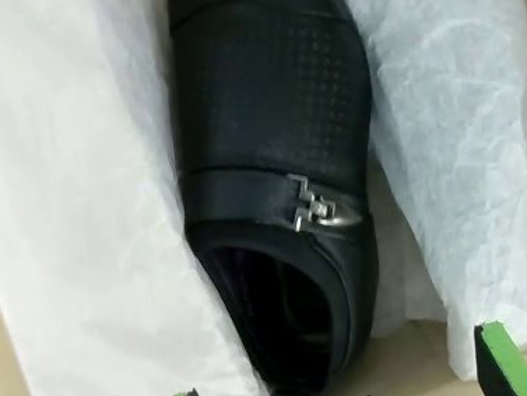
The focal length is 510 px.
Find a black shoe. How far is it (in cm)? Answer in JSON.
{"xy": [269, 137], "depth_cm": 21.3}
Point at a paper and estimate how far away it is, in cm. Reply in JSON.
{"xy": [53, 209], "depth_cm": 24.1}
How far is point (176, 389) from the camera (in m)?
0.251
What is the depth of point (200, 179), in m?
0.214
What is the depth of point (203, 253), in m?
0.220
